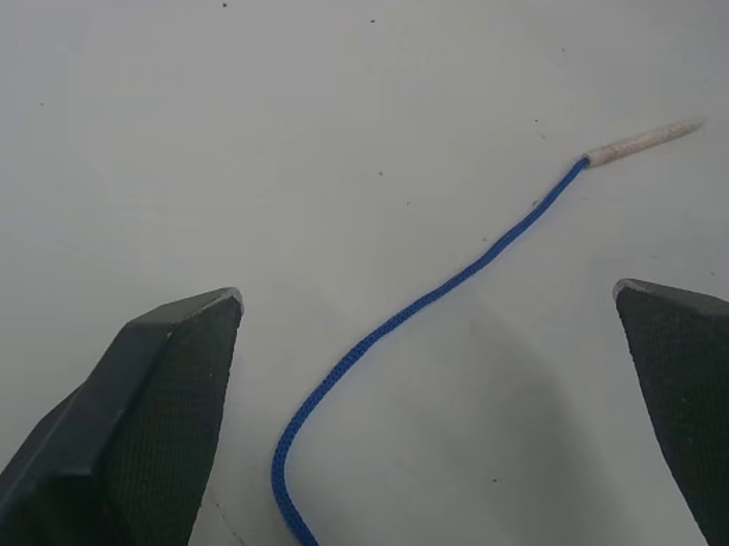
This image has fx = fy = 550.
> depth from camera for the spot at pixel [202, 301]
91 mm.
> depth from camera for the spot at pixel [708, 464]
73 mm.
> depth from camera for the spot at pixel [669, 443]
84 mm.
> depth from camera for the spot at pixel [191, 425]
78 mm.
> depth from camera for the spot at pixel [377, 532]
105 mm.
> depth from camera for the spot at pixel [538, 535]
105 mm.
